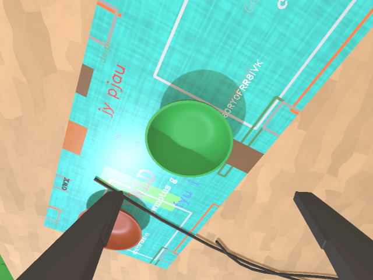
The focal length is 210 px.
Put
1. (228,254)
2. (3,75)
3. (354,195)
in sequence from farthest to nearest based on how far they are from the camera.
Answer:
(228,254), (354,195), (3,75)

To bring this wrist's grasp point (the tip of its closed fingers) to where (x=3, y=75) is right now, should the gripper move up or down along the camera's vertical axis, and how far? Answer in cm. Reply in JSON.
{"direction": "up", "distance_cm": 11.5}

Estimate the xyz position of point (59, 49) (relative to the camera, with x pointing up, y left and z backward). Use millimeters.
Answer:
(107, 151, -254)

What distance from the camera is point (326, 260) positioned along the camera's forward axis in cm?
41.1

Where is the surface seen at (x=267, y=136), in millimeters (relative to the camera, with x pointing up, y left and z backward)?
(5, -108, -288)

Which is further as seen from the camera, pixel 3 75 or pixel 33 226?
pixel 33 226

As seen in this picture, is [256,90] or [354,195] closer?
[256,90]

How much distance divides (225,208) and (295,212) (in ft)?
0.377

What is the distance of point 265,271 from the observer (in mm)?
429

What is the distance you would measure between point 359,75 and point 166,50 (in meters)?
0.221

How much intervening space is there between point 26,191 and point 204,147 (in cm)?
32.5

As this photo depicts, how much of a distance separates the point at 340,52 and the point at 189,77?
16.6cm

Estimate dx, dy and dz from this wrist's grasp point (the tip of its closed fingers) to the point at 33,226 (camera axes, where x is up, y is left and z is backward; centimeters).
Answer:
(-13.9, 31.7, -29.9)

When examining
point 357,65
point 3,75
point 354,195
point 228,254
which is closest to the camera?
point 357,65

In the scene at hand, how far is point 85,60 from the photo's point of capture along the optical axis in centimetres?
25.6

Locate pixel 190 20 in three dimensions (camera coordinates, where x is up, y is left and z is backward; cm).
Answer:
(12.7, -0.4, -22.7)

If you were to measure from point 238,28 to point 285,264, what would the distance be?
1.447 feet

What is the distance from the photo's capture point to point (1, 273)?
70.25 inches

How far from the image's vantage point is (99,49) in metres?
0.248

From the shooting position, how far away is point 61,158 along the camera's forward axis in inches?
13.06

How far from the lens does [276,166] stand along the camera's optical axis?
313 millimetres

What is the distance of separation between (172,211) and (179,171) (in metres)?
0.114

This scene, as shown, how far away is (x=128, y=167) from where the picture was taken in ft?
1.086

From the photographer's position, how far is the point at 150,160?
32.1cm

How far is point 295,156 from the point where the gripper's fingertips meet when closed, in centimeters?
22.7

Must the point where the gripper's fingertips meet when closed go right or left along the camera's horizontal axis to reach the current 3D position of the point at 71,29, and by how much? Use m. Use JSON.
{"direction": "left", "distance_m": 0.142}
